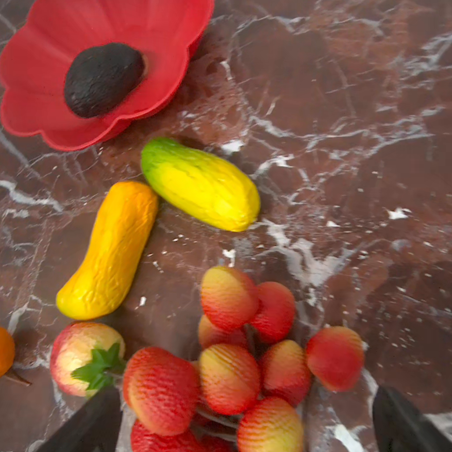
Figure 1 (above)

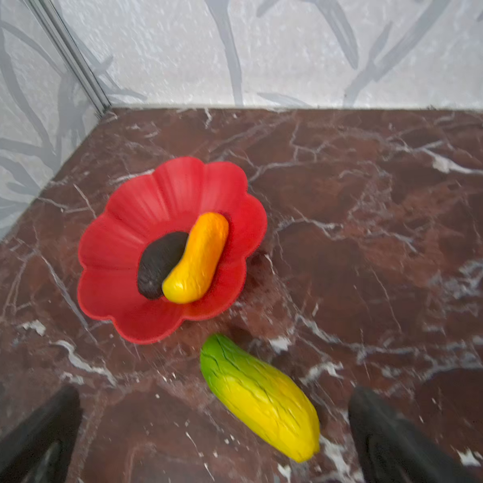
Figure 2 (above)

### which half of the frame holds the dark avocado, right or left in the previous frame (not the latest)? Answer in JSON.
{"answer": "left"}

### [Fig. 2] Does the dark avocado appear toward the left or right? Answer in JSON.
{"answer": "left"}

